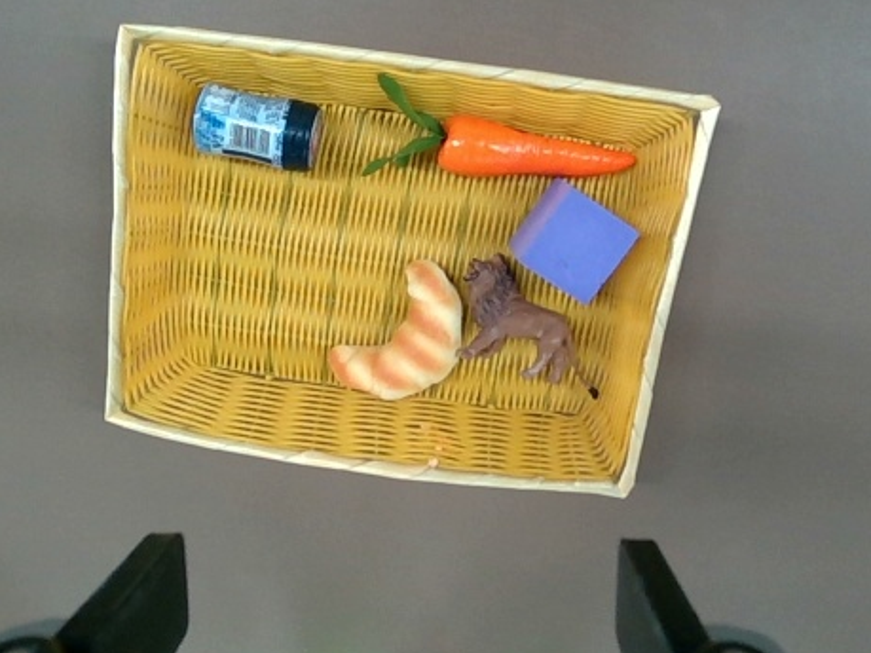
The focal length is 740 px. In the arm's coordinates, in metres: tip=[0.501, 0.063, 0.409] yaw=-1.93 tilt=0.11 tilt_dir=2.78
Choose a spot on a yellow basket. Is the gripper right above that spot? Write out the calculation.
Yellow basket: pixel (245, 287)
Going straight down, the gripper lands at: (438, 248)
Error right in the image ≈ -0.148 m
Error up in the image ≈ -0.028 m
Image right, in the arm's axes = (cos(yaw), sin(yaw)) = (cos(-1.93), sin(-1.93)) = (-0.352, -0.936)
Image up, in the arm's axes = (-sin(yaw), cos(yaw)) = (0.936, -0.352)
Move = error right · image right + error up · image up = -0.148 · (-0.352, -0.936) + (-0.028) · (0.936, -0.352) = (0.026, 0.148) m
New position = tip + move = (0.501, 0.063) + (0.026, 0.148) = (0.527, 0.211) m
Length of the move = √(0.026² + 0.148²) = 0.150 m
Lined up (within 0.02 m)? 0.150 ≥ 0.02, so no
